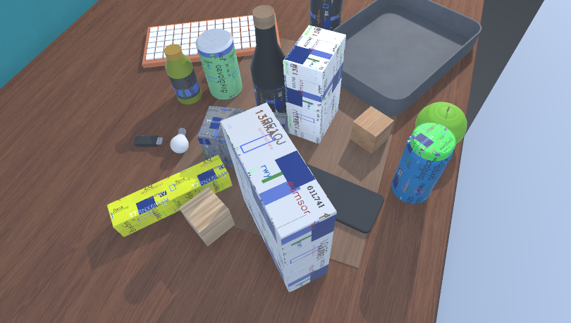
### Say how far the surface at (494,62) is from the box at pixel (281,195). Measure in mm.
2013

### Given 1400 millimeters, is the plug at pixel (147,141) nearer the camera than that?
Yes

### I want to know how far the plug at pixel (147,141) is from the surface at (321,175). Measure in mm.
322

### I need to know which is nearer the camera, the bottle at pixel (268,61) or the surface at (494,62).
bottle at pixel (268,61)

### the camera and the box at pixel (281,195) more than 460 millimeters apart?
No

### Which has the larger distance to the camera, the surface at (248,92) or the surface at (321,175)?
surface at (248,92)

